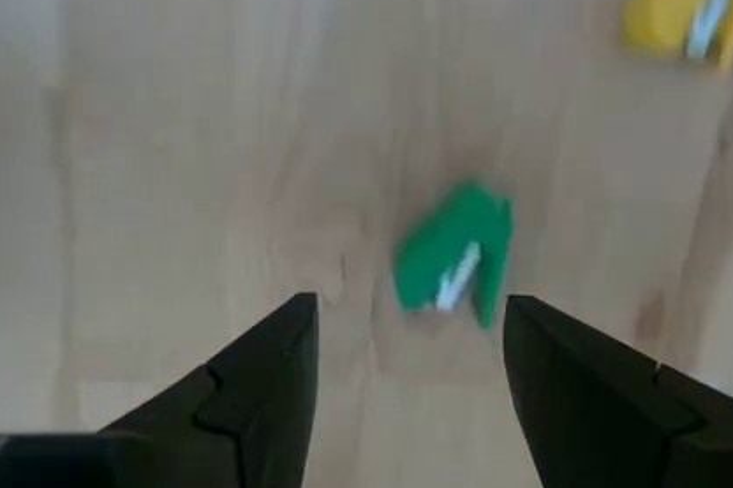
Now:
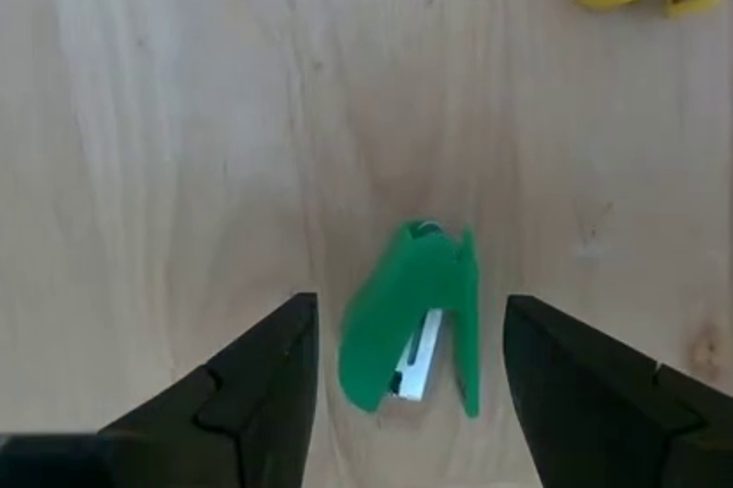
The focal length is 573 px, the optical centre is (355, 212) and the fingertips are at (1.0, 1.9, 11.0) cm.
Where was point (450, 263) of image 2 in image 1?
[491, 218]
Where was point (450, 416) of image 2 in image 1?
[463, 330]
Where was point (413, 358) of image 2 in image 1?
[452, 277]
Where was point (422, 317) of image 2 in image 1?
[463, 248]
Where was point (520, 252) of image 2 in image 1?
[540, 222]
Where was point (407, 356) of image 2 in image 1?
[448, 275]
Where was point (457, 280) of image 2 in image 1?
[494, 231]
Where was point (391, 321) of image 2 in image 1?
[440, 249]
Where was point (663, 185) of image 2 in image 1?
[652, 191]
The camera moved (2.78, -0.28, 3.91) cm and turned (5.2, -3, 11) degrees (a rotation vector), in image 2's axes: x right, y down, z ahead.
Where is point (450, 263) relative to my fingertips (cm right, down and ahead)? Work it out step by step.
In image 1: (491, 218)
Lens distortion: small
With the camera's turn undone = (491, 218) rotated by (-5.2, 3, -11) degrees = (527, 241)
Shift in x = 527 - 450 = 77 px
Pixels from centre = 527 - 355 = 172 px
Depth = (focal length * move right - pixels from centre * move ahead) / shift = (573 * 2.78 - 172 * 3.91) / 77 = (1592.94 - 672.52) / 77 = 920.42 / 77 = 12.0 cm
Right of the camera = (x - centre x) * depth / focal length = (450 - 355) * 12.0 / 573 = 2.0 cm
Down from the camera = (y - centre y) * depth / focal length = (263 - 212) * 12.0 / 573 = 1.1 cm
From the fingertips = (right, down, depth) - fingertips = (2.0, 1.1, 12.0) - (1.0, 1.9, 11.0) = (1.0, -0.8, 1.0) cm
Is that point where the fingertips would close? maybe
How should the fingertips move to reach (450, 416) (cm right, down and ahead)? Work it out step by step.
In image 1: (463, 330)
Lens distortion: small
With the camera's turn undone = (463, 330) rotated by (-5.2, 3, -11) degrees = (523, 360)
Shift in x = 523 - 450 = 73 px
Pixels from centre = 523 - 355 = 168 px
Depth = (focal length * move right - pixels from centre * move ahead) / shift = (573 * 2.78 - 168 * 3.91) / 73 = (1592.94 - 656.88) / 73 = 936.06 / 73 = 12.8 cm
Right of the camera = (x - centre x) * depth / focal length = (450 - 355) * 12.8 / 573 = 2.1 cm
Down from the camera = (y - centre y) * depth / focal length = (416 - 212) * 12.8 / 573 = 4.6 cm
From the fingertips = (right, down, depth) - fingertips = (2.1, 4.6, 12.8) - (1.0, 1.9, 11.0) = (1.1, 2.7, 1.8) cm
Is that point where the fingertips would close? no
